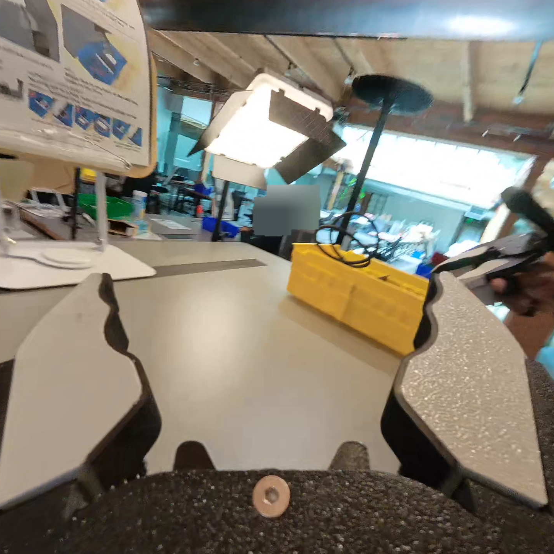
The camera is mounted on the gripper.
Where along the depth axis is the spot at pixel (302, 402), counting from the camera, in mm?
326
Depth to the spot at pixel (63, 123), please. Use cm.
45.9
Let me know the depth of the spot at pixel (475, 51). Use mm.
3670
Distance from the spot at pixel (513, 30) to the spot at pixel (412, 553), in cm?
243.8
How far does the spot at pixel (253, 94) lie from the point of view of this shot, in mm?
640
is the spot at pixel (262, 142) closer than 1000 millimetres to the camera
yes
